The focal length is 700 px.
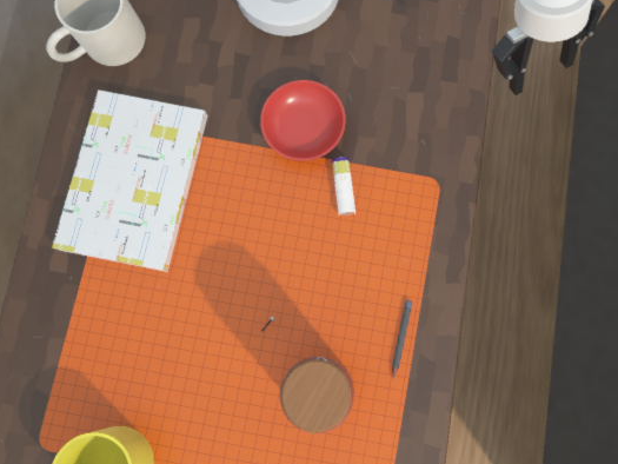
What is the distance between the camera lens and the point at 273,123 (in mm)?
880

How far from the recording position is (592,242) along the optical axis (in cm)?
126.2

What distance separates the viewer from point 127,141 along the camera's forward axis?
2.872ft

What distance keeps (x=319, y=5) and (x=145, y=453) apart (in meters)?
0.575

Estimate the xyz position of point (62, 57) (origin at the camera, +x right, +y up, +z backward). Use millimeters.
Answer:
(-304, 217, -885)

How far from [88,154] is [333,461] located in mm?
471

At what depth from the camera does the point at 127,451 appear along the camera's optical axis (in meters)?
0.752

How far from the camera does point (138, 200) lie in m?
0.861

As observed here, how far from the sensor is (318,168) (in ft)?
2.874

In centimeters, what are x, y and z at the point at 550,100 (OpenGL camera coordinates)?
(54.2, 29.5, -152.5)

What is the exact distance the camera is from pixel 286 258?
85.8 centimetres

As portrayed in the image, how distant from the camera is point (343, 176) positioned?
2.791 feet

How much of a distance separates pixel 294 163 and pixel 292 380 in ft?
1.001

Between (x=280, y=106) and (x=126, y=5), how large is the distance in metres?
0.218

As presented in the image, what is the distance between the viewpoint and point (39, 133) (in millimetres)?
1278

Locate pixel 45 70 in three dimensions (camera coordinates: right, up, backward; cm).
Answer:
(-46.3, 28.6, -126.2)
